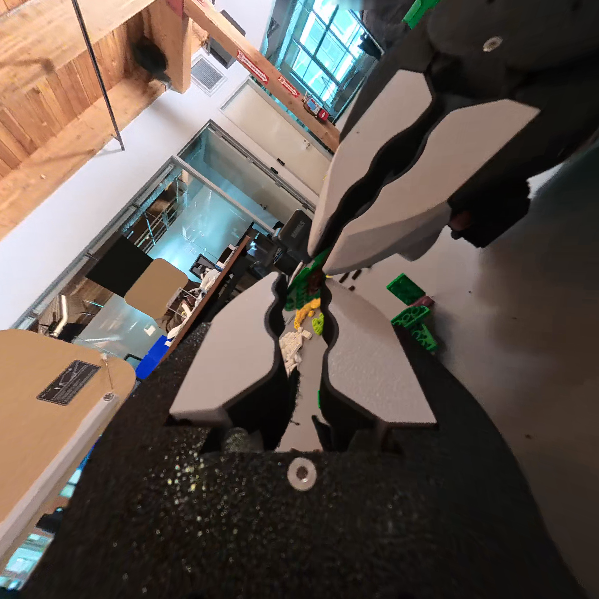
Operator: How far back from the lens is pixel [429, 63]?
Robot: Along the camera's viewing axis, pixel [429, 63] is 10.9 centimetres out.
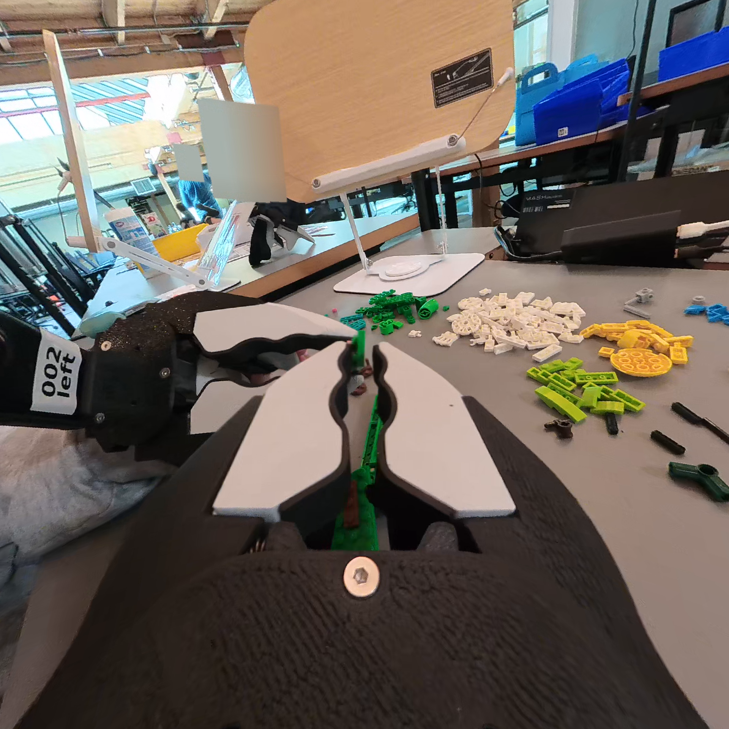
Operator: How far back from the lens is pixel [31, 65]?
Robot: Along the camera's viewing axis, pixel [31, 65] is 382.5 centimetres out.
